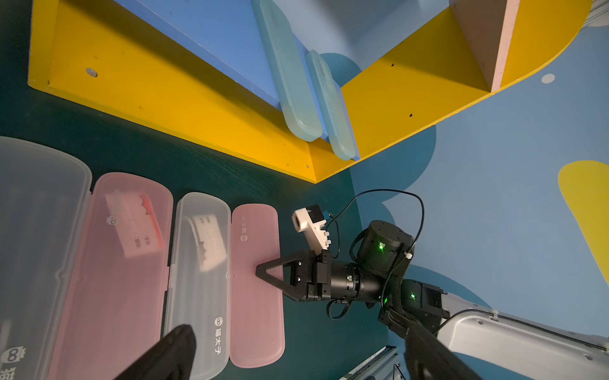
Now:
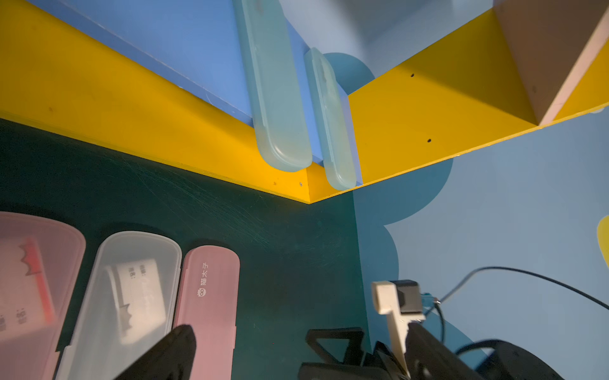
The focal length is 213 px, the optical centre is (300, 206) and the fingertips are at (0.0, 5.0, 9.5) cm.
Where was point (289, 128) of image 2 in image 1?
[307, 107]
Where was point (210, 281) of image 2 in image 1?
[249, 229]
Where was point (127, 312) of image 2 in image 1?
[203, 247]
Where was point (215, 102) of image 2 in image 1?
[257, 91]
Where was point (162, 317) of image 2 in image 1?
[224, 254]
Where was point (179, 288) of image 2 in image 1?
[231, 236]
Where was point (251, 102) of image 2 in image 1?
[277, 90]
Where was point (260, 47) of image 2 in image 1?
[280, 51]
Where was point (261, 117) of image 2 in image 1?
[287, 99]
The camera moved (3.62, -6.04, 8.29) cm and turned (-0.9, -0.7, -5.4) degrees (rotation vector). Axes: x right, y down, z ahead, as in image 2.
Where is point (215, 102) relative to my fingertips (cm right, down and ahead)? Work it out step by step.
In image 1: (257, 91)
Lens distortion: small
Without the rotation = (257, 91) rotated by (0.9, 0.7, 5.4) degrees = (271, 83)
Shift in x = 271 - 215 = 56 px
Pixels from centre = 271 - 300 = -29 px
Depth = (focal length × move right - pixels from centre × move ahead) / shift = (213 × 3.62 - (-29) × 8.29) / 56 = (771.06 - (-240.41)) / 56 = 1011.47 / 56 = 18.1 cm
Right of the camera ≈ -7.2 cm
Down from the camera ≈ -8.3 cm
Offset = (right, down, depth) - fingertips = (-7.2, -8.3, 18.1) - (0.0, 5.0, 9.5) = (-7.2, -13.3, 8.6) cm
Between the fingers? no
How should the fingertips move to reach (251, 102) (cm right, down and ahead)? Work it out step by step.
In image 1: (277, 90)
Lens distortion: small
Without the rotation = (277, 90) rotated by (0.9, 0.7, 5.4) degrees = (291, 84)
Shift in x = 291 - 251 = 40 px
Pixels from centre = 291 - 300 = -9 px
Depth = (focal length × move right - pixels from centre × move ahead) / shift = (213 × 3.62 - (-9) × 8.29) / 40 = (771.06 - (-74.61)) / 40 = 845.67 / 40 = 21.1 cm
Right of the camera ≈ -4.8 cm
Down from the camera ≈ -9.6 cm
Offset = (right, down, depth) - fingertips = (-4.8, -9.6, 21.1) - (0.0, 5.0, 9.5) = (-4.8, -14.6, 11.6) cm
Between the fingers? no
